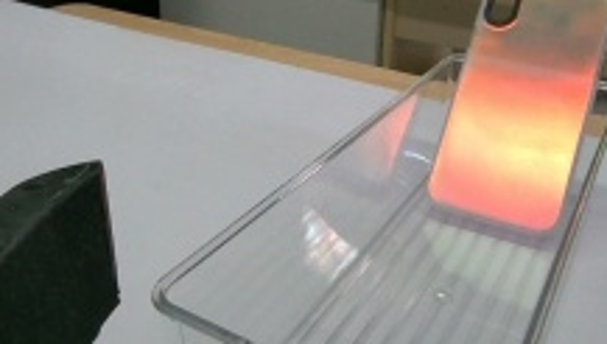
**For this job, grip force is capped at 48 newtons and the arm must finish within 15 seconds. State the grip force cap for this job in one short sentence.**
The grip force is capped at 48 newtons.

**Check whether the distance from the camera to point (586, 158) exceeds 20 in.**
No

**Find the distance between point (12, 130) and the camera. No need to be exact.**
About 17 in

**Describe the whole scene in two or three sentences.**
A clear plastic bin with a ribbed bottom sits on a white tabletop with a wood-toned edge. A shiny phone case with pink, orange and yellow tones leans inside the bin on the right. A dark, angular piece, likely part of the gripper, shows at the left edge.

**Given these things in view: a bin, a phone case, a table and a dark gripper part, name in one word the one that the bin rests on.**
Table

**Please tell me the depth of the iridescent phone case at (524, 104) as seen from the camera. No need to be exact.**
About 13 in

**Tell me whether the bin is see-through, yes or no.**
Yes, it is see-through.

